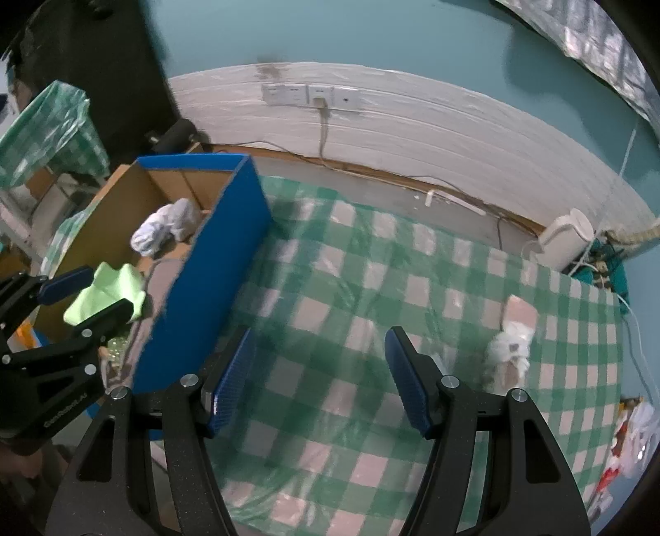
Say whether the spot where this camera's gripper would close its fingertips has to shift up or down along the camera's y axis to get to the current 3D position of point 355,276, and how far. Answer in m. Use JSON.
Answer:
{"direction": "up", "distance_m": 0.026}

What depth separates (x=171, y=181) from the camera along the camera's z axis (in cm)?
32.5

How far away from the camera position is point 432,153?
0.702 meters

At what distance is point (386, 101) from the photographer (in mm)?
614

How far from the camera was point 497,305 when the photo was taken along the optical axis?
26.1 cm

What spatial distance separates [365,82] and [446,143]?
305 mm

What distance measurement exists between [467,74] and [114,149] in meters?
1.207

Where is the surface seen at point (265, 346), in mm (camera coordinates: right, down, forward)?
(-53, 79, 239)

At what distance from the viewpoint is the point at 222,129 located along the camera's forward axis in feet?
3.046

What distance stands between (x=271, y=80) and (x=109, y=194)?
26.31 inches

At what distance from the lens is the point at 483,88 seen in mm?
440

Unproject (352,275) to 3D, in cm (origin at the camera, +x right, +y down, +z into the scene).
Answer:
(3.7, 0.9, 28.2)

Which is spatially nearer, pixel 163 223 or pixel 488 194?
pixel 163 223

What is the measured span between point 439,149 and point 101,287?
88.9cm

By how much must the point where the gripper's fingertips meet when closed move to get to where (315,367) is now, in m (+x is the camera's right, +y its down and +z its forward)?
(-0.004, 0.063, 0.109)

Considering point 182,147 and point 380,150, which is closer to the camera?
point 380,150

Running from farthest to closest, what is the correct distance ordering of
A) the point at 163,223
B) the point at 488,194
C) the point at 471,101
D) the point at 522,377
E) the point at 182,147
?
the point at 182,147 → the point at 488,194 → the point at 471,101 → the point at 163,223 → the point at 522,377

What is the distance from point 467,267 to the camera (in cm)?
28.0

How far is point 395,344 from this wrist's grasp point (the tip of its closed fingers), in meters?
0.042

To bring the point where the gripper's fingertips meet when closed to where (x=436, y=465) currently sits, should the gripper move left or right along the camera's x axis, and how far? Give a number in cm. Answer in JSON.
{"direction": "right", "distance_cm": 2.7}

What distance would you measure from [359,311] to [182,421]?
0.228m

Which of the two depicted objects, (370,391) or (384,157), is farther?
(384,157)

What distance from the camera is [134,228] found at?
1.080 feet

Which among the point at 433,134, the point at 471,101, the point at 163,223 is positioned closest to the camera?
the point at 163,223

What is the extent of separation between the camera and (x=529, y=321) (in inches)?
8.58

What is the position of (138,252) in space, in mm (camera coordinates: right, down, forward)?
(-266, -21, 309)

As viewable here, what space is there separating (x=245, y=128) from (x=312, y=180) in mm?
364
